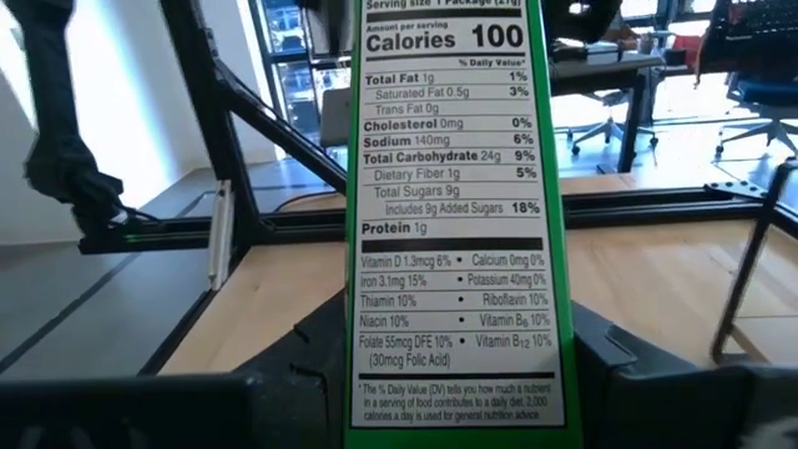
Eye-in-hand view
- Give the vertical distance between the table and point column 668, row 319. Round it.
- 0 inches
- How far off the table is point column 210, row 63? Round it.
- 10 inches
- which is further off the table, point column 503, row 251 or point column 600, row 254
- point column 503, row 251
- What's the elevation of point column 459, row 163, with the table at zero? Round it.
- 11 inches
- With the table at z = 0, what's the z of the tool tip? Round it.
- 9 inches
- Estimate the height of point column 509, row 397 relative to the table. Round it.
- 10 inches
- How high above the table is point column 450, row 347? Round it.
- 10 inches
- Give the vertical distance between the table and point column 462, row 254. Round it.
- 10 inches
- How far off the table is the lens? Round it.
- 12 inches
